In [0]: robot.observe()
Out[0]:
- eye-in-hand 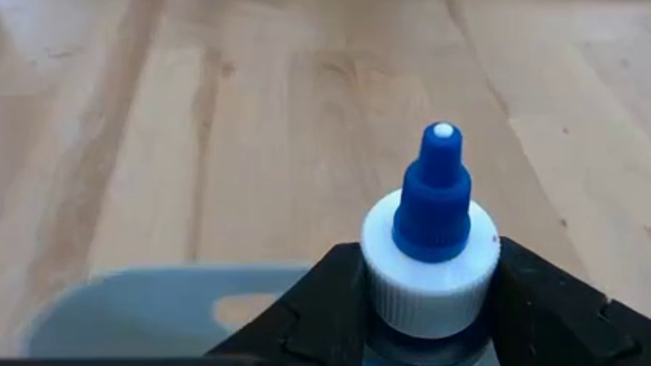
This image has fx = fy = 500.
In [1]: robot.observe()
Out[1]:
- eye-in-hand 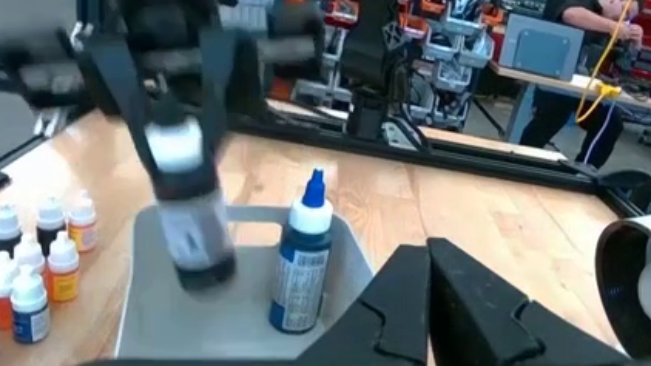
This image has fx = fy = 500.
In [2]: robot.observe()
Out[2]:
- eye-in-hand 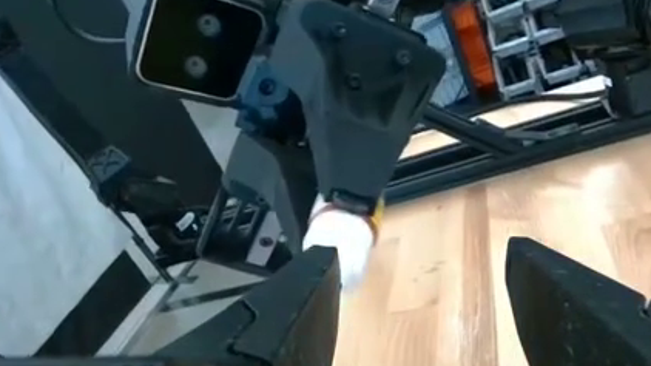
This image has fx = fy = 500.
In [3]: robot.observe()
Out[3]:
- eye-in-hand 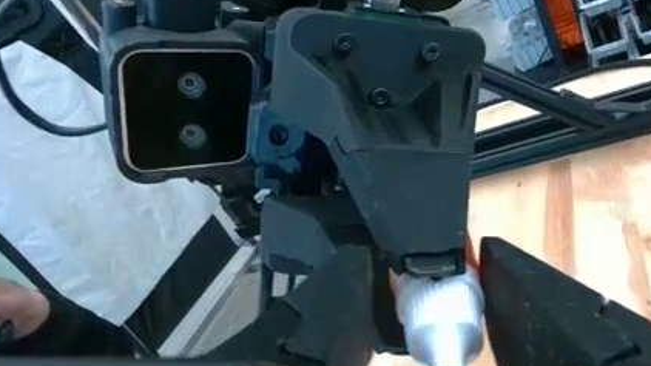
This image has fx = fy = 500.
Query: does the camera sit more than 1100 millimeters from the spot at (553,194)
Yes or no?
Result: no
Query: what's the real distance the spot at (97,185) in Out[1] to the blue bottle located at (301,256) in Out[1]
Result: 278 millimeters
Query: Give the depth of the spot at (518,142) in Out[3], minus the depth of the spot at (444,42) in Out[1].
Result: -1618 millimeters
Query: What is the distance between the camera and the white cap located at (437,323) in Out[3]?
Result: 91 millimeters
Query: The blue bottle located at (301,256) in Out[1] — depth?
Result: 318 millimeters
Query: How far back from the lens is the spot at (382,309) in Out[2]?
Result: 437 millimeters
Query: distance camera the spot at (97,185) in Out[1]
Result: 505 millimeters
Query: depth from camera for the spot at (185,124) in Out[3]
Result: 175 millimeters
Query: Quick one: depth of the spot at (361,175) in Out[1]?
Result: 632 millimeters
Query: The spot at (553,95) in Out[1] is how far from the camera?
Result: 2402 millimeters
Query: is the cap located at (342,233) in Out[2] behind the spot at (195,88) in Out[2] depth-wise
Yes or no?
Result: no
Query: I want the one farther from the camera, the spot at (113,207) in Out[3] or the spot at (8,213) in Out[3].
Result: the spot at (113,207) in Out[3]
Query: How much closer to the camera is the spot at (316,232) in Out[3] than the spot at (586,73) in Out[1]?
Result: 2074 millimeters
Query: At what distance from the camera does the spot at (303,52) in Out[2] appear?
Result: 165 millimeters
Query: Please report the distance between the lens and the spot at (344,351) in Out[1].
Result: 60 millimeters
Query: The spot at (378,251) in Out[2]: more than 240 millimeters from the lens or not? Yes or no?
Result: yes
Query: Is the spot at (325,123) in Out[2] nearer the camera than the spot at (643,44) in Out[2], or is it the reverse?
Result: the spot at (325,123) in Out[2]
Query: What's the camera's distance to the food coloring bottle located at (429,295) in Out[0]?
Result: 87 millimeters
